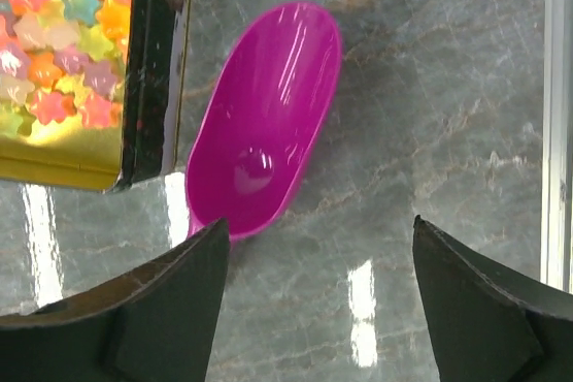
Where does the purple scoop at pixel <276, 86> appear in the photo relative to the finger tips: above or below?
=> above
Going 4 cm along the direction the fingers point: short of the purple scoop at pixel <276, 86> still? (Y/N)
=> Y
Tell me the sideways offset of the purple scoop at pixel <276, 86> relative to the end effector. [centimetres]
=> 2.2 cm to the left
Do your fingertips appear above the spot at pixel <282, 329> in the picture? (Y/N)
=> Y
